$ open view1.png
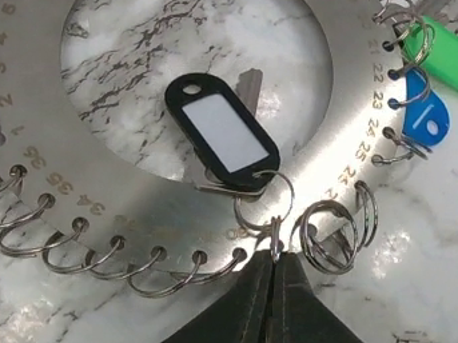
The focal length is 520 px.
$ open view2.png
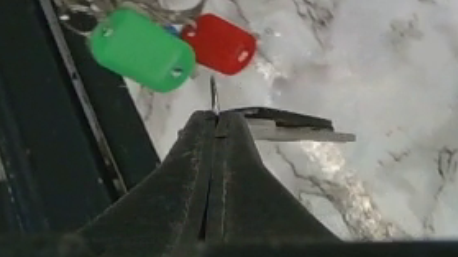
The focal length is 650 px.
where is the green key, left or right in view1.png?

Right.

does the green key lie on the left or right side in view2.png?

Left.

